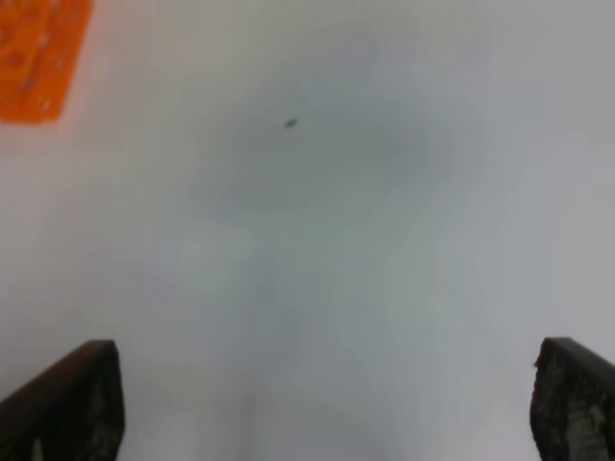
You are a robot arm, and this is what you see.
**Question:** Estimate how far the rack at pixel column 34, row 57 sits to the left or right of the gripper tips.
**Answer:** 7 inches to the left

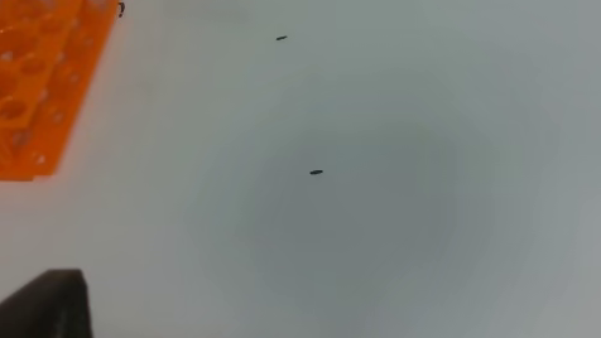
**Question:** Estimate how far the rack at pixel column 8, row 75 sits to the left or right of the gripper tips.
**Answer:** 8 inches to the left

